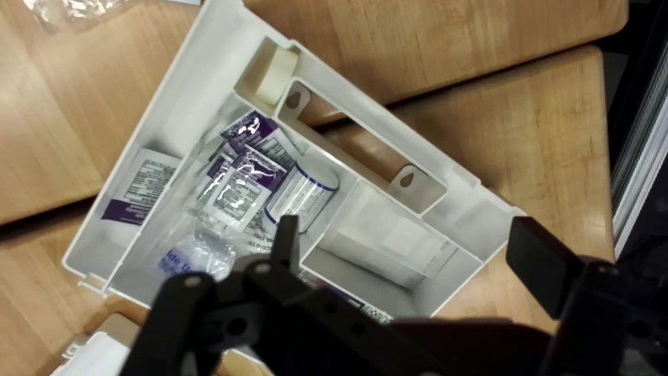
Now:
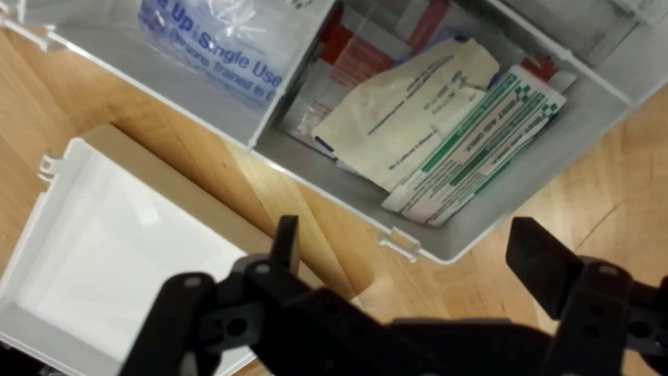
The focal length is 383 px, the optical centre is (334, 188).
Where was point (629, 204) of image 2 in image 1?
hidden
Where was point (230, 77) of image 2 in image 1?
hidden
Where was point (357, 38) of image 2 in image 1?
hidden
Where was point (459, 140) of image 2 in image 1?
hidden
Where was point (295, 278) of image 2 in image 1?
on the gripper
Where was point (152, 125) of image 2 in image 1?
hidden
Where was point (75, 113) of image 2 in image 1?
[91, 305]
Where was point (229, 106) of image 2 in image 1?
hidden
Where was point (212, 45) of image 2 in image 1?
hidden
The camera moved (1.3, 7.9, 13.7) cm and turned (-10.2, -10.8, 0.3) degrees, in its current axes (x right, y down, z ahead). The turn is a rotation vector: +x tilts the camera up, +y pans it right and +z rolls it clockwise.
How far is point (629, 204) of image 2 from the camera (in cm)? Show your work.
In image 1: hidden, so can't triangulate
Depth by eye ≈ 19.8 cm
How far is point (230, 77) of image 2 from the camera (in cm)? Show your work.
In image 1: hidden, so can't triangulate
Depth by eye ≈ 17.4 cm
